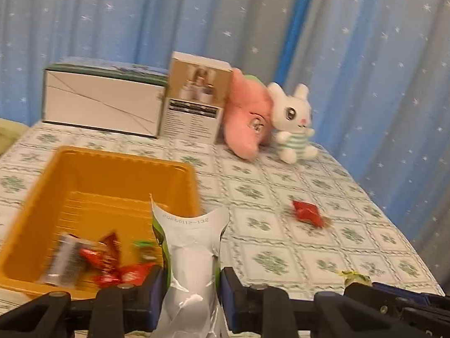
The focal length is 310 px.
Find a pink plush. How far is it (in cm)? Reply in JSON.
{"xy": [247, 119], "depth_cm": 69.4}
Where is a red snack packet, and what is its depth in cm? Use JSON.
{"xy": [304, 211], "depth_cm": 51.7}
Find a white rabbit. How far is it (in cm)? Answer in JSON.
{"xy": [290, 113], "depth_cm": 67.0}
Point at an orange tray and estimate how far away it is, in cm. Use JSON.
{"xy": [87, 194], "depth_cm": 46.2}
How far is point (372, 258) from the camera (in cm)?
48.2
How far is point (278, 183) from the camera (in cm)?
62.7
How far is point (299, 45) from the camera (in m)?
0.771
